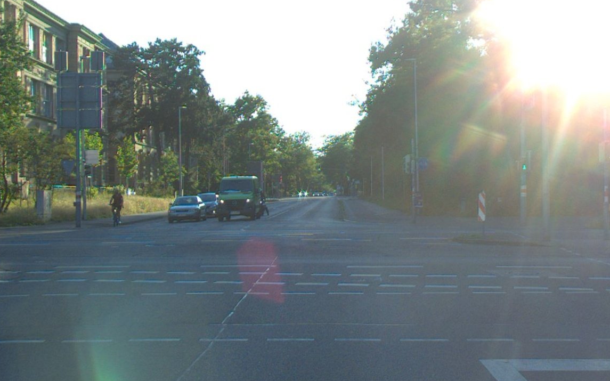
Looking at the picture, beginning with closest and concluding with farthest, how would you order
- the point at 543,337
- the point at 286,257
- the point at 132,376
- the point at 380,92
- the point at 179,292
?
the point at 132,376 < the point at 543,337 < the point at 179,292 < the point at 286,257 < the point at 380,92

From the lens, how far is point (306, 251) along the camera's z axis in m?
21.3

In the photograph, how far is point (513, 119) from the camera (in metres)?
42.1

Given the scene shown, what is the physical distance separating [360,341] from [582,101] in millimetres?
38361

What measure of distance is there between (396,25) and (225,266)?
40198 mm

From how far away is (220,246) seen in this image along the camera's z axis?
2298cm

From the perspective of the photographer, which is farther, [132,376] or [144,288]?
[144,288]

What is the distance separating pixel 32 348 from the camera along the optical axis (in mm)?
8679

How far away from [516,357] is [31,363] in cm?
442

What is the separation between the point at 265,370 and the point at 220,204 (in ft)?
127

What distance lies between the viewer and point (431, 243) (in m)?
23.6

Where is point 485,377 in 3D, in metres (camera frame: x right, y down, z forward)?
(1.51, 1.50, 7.14)

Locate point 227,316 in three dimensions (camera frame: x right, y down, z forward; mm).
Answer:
(-943, 1468, 10619)

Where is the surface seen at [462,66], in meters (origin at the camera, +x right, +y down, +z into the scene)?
(8.75, -6.57, 47.27)

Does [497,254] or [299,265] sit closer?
[299,265]

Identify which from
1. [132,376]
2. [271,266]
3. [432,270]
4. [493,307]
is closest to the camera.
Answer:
[132,376]

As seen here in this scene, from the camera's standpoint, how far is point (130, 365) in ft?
25.3

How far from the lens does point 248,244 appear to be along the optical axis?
23.9m

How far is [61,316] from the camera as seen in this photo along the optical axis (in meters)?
10.8

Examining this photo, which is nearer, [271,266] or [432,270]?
[432,270]

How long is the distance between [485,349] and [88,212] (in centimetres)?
4542

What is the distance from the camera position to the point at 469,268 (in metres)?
16.5

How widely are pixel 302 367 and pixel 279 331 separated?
2.16 metres
